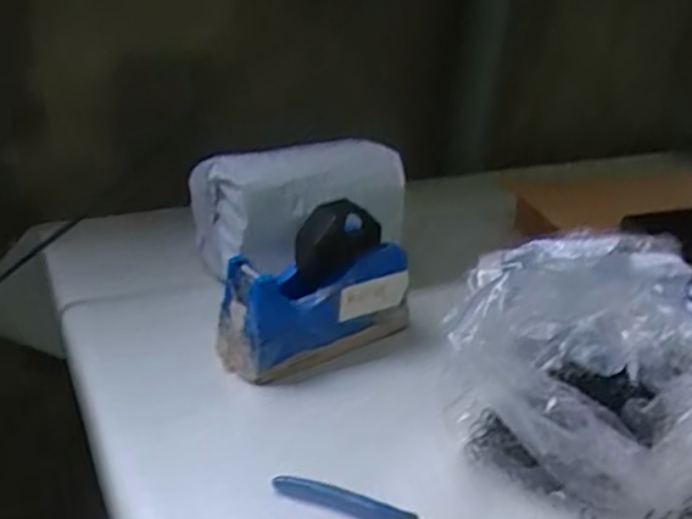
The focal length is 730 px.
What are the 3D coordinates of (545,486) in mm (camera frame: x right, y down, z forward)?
(126, 144, 464)

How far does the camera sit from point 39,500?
91.7 centimetres

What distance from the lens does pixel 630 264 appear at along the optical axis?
1.834ft

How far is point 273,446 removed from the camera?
0.499 m

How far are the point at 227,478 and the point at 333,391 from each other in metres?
0.112

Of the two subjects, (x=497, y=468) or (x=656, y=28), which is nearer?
(x=497, y=468)

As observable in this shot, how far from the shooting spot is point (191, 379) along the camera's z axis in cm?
57.5

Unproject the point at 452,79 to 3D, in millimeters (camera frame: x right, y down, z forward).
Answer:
(153, -258, 1052)

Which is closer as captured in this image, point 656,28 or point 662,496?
point 662,496

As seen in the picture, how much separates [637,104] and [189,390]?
945mm

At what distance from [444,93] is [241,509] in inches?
29.84

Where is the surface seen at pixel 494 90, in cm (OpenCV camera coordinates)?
(21.9, -25.0, 108.5)

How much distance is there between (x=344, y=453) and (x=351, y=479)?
0.019 metres

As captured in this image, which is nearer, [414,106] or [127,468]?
[127,468]

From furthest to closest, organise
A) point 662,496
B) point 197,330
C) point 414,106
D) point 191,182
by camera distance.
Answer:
point 414,106 > point 191,182 > point 197,330 > point 662,496

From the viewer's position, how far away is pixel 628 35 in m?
1.129

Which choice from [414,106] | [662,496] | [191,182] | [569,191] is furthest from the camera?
[414,106]

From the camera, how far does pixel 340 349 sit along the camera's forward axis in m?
0.602

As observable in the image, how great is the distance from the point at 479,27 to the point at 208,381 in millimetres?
672

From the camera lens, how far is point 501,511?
465 mm

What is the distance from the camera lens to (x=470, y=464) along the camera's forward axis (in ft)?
1.614

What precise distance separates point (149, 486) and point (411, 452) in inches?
6.87

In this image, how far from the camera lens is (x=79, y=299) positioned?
2.120 feet
